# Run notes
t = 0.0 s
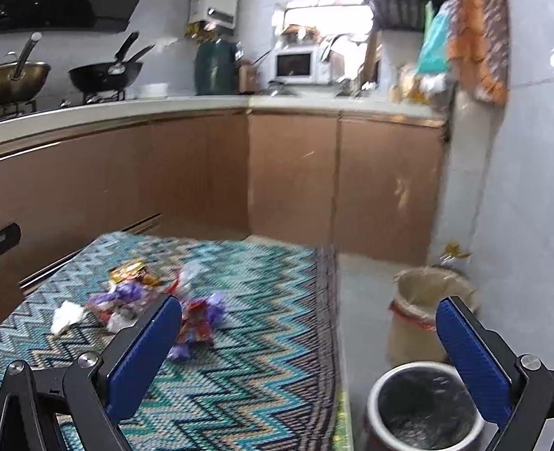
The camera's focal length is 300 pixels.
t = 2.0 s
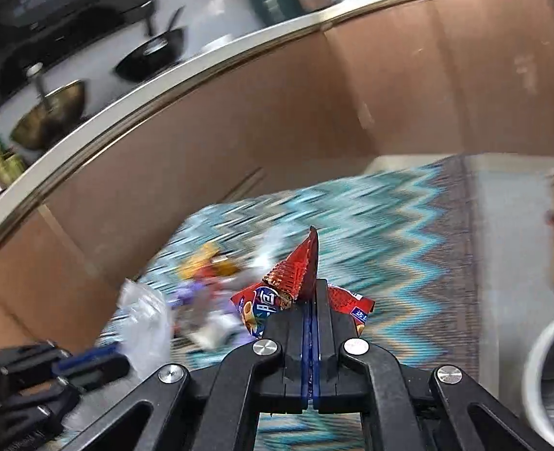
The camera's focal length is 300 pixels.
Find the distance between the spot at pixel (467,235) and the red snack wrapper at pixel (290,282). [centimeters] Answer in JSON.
{"value_cm": 26}

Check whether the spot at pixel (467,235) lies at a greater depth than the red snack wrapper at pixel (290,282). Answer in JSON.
{"value": true}

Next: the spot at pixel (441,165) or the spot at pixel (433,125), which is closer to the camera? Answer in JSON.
{"value": "spot at pixel (441,165)"}

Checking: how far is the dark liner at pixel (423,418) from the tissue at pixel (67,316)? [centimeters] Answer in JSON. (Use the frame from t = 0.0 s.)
{"value_cm": 79}

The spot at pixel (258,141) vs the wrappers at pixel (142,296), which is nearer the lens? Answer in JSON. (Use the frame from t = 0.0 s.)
{"value": "wrappers at pixel (142,296)"}

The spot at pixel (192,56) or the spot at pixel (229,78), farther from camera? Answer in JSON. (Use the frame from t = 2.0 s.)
{"value": "spot at pixel (192,56)"}

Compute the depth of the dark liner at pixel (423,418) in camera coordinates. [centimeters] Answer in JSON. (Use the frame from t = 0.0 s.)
{"value_cm": 56}

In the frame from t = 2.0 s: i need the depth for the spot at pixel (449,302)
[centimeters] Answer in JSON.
{"value_cm": 23}

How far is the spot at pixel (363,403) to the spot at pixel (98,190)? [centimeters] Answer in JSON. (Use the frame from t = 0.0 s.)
{"value_cm": 97}

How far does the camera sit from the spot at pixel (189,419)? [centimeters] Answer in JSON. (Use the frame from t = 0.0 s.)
{"value_cm": 28}

